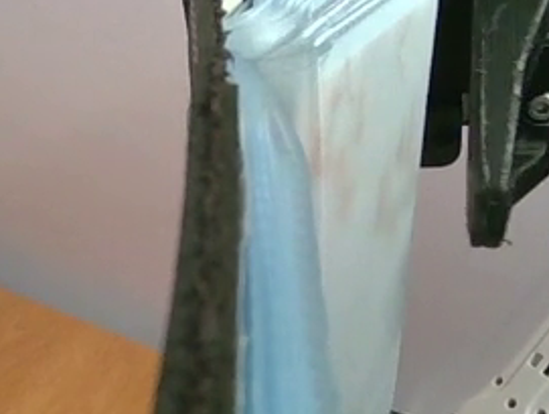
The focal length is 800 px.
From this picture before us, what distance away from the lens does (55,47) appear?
76.8 cm

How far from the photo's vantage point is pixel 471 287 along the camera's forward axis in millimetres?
778

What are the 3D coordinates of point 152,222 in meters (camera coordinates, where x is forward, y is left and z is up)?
(0.792, 0.123, -0.015)

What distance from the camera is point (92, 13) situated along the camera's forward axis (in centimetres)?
75.6

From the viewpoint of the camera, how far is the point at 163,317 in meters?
0.81

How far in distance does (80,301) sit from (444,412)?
394 millimetres

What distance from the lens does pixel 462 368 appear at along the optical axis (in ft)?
2.64

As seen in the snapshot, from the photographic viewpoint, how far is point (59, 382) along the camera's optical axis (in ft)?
2.20

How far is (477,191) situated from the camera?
0.16m

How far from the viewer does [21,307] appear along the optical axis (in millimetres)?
771

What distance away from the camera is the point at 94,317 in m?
0.82

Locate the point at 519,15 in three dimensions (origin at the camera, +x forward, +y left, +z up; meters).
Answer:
(0.176, -0.052, 0.041)

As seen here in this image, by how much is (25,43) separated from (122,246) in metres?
0.22

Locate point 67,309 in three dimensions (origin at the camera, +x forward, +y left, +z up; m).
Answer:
(0.822, 0.219, -0.108)
